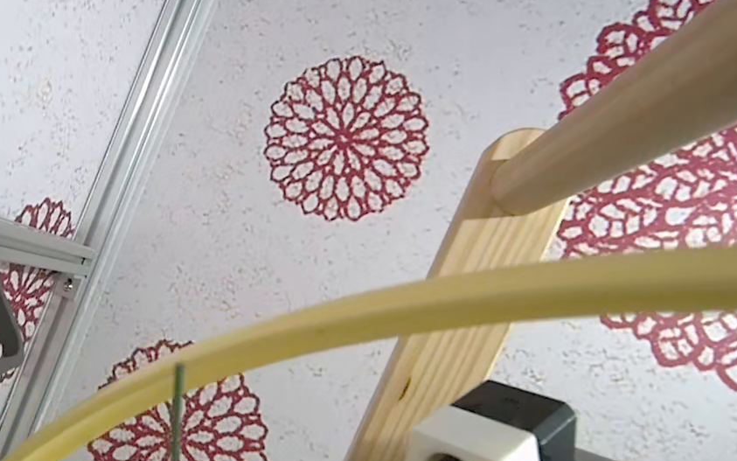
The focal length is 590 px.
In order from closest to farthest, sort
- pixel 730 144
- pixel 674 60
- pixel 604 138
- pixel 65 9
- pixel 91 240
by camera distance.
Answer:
pixel 674 60
pixel 604 138
pixel 65 9
pixel 91 240
pixel 730 144

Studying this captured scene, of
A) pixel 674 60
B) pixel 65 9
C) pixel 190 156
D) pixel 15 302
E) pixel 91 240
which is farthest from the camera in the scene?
pixel 190 156

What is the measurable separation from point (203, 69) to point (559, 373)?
0.48 m

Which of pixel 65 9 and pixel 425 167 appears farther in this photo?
pixel 425 167

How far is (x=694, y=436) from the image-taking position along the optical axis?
2.181 ft

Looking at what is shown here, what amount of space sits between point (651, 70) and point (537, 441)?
0.344ft

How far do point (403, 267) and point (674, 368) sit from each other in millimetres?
260

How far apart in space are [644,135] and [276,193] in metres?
0.47

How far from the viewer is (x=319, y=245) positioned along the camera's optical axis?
0.65m

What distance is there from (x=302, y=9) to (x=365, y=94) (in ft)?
0.38

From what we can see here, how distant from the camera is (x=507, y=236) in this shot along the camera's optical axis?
349 mm

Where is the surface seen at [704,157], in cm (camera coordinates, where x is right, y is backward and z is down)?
(29.9, -70.0, -6.1)

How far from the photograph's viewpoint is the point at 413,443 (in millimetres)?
194

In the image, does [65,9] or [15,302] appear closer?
[65,9]

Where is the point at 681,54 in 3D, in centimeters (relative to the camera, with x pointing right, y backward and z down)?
(7.6, -19.1, -4.2)

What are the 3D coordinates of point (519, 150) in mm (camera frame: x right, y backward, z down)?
(66, -324, -35)

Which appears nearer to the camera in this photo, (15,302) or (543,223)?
(543,223)

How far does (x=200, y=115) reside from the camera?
25.76 inches

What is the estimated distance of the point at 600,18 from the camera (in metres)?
0.71

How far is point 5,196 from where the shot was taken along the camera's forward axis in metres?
0.44

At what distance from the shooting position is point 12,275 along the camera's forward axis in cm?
46.8

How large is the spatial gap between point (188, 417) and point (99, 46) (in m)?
0.38

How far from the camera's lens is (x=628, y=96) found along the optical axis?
219 mm
